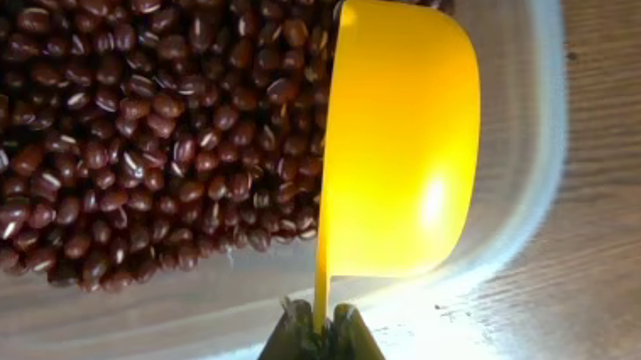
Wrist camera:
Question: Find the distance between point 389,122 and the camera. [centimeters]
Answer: ~10.8 cm

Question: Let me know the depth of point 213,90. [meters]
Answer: ~0.143 m

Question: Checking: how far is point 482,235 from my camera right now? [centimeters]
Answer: ~14.0 cm

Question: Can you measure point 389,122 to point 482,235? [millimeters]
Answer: ~49 mm

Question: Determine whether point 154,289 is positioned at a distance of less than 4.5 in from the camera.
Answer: no

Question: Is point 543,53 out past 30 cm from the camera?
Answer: no

